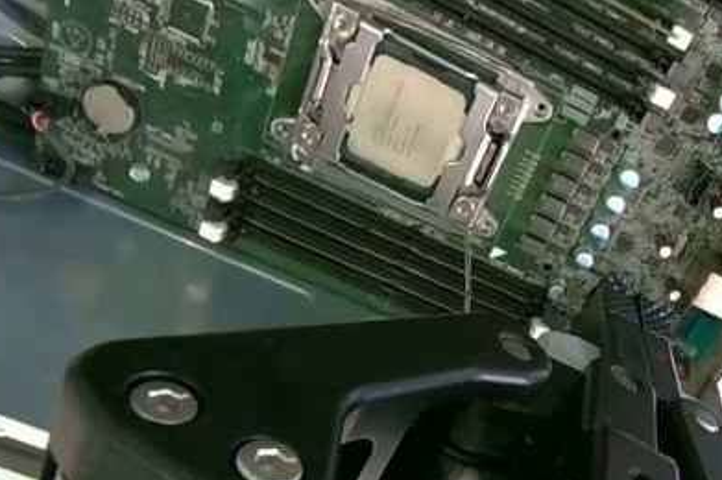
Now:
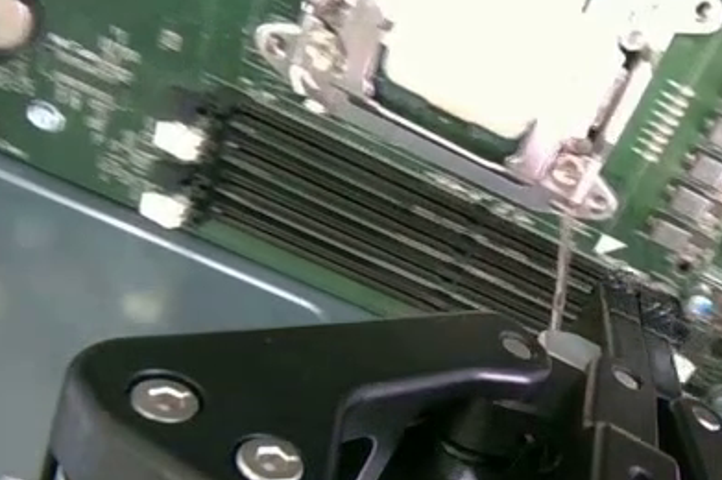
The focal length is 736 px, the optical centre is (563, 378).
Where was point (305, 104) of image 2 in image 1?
[300, 166]
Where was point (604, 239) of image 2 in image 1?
[493, 249]
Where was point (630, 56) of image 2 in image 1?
[498, 136]
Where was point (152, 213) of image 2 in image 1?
[204, 233]
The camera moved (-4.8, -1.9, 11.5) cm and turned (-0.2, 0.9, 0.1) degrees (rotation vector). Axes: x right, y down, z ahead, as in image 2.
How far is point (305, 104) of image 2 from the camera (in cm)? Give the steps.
In image 1: (300, 166)
Lens distortion: small
With the camera's turn undone = (300, 166) rotated by (0.2, -0.9, -0.1) degrees = (286, 162)
Disparity in y = 162 − 104 = 58 px
Pixels from centre = 162 − 378 = -216 px
Depth = (focal length × move down − pixels from centre × move ahead) / disparity = (736 × (-1.9) − (-216) × 11.5) / 58 = (-1398.4 − (-2484)) / 58 = 1085.6 / 58 = 18.7 cm
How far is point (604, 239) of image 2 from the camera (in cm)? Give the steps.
In image 1: (493, 249)
Lens distortion: small
With the camera's turn undone = (493, 249) rotated by (0.2, -0.9, -0.1) degrees = (481, 246)
Disparity in x = 481 − 604 = -123 px
Pixels from centre = 481 − 563 = -82 px
Depth = (focal length × move right − pixels from centre × move ahead) / disparity = (736 × (-4.8) − (-82) × 11.5) / (-123) = (-3532.8 − (-943)) / (-123) = -2589.8 / (-123) = 21.1 cm
